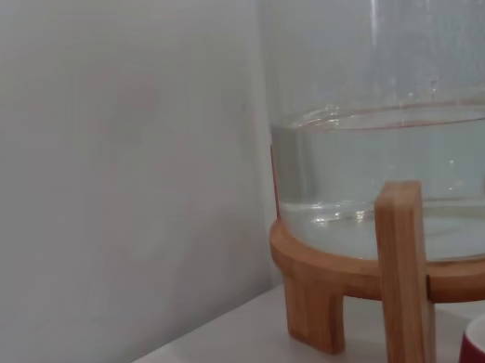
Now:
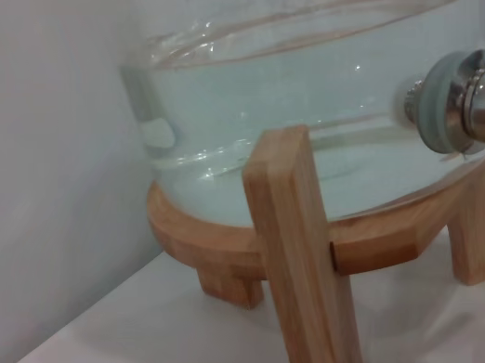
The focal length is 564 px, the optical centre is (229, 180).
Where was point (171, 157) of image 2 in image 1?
[303, 200]
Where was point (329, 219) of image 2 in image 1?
[427, 259]
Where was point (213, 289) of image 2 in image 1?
[299, 332]
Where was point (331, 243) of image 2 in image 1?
[427, 275]
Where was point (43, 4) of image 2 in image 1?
[202, 82]
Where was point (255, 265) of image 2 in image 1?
[366, 284]
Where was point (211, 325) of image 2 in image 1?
[296, 361]
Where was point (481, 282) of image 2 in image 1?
out of view
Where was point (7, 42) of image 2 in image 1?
[173, 106]
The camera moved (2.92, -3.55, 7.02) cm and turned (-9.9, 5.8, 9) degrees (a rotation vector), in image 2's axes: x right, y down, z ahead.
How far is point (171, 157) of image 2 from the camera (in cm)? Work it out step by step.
Same point in image 1: (303, 200)
Lens distortion: small
Corrected for the turn = (303, 200) rotated by (9.9, -5.8, -9) degrees = (241, 95)
Shift in x = 241 - 171 = 70 px
Pixels from centre = 241 - 229 = 12 px
Depth = (focal length * move right - pixels from centre * move ahead) / shift = (564 * 2.92 - 12 * 7.02) / 70 = (1646.88 - 84.24) / 70 = 1562.64 / 70 = 22.3 cm
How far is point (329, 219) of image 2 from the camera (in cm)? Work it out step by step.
Same point in image 1: (427, 259)
Lens distortion: small
Corrected for the turn = (427, 259) rotated by (9.9, -5.8, -9) degrees = (366, 134)
Shift in y = 134 - 219 = -85 px
Pixels from centre = 134 - 180 = -46 px
Depth = (focal length * move down - pixels from centre * move ahead) / shift = (564 * (-3.55) - (-46) * 7.02) / (-85) = (-2002.2 - (-322.92)) / (-85) = -1679.28 / (-85) = 19.8 cm
